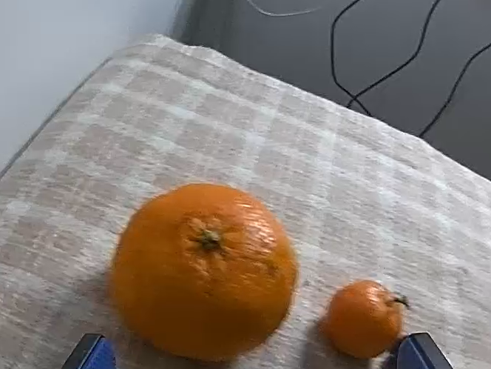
the brownish-orange fruit @ <205, 269> measured width - 0.068m
the brownish-orange fruit @ <205, 269> z-depth - 0.153m
